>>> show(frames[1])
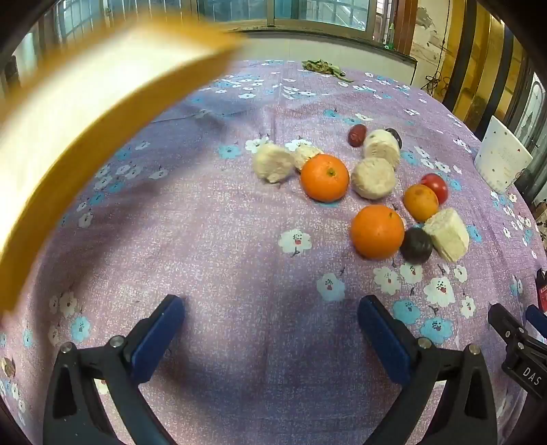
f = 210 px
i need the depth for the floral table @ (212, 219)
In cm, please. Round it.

14 cm

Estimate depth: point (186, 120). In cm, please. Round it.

23 cm

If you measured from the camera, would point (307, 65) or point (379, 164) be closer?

Point (379, 164)

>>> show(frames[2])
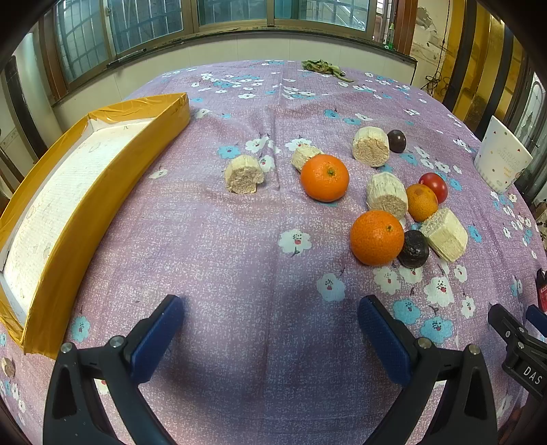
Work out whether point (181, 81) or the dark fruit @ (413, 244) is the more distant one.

Point (181, 81)

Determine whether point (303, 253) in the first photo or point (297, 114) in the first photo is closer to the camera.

Point (303, 253) in the first photo

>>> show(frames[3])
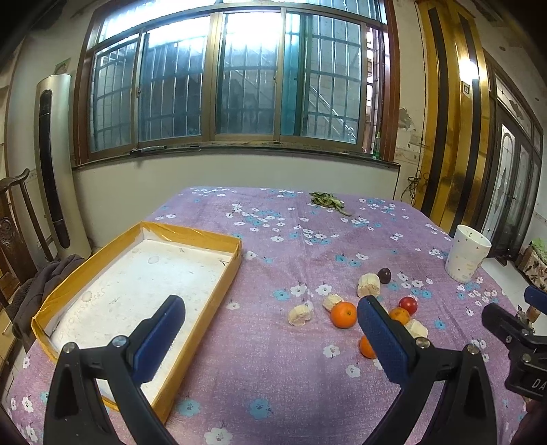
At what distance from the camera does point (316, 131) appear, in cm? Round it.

139 cm

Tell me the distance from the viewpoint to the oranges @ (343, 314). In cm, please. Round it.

24 cm

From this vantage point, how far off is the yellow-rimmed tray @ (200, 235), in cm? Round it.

37 cm

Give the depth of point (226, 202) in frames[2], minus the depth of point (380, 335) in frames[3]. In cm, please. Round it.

7 cm

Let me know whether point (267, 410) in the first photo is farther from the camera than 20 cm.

No

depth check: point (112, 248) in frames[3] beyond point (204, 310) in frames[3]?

Yes

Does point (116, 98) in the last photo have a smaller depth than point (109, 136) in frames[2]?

No

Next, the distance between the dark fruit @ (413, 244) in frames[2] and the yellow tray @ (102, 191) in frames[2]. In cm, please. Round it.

23 cm

